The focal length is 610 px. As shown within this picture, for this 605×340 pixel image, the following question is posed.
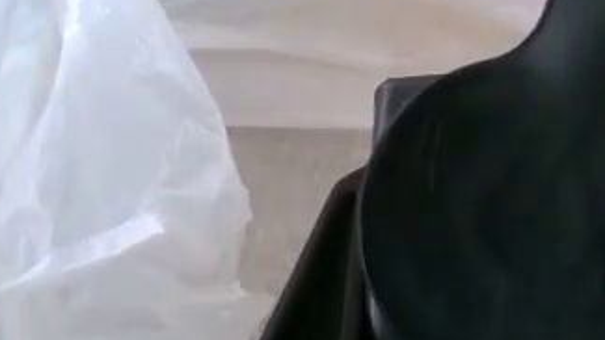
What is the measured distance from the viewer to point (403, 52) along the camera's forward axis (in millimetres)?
226

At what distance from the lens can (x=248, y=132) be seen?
0.252 meters

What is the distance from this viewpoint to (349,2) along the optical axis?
213mm

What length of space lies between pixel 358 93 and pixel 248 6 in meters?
0.050

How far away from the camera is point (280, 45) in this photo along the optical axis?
0.229m

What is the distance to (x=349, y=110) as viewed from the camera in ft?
0.791

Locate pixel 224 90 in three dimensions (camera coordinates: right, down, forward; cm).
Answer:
(-2.8, -3.0, 24.1)

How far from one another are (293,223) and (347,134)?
4.2 centimetres

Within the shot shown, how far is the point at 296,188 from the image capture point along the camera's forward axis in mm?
246

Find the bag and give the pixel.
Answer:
(84, 205)

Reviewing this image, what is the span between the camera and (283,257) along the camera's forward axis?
23.8cm

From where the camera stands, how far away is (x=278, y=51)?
0.759 ft

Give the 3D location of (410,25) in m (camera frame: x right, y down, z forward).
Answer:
(0.039, -0.052, 0.218)
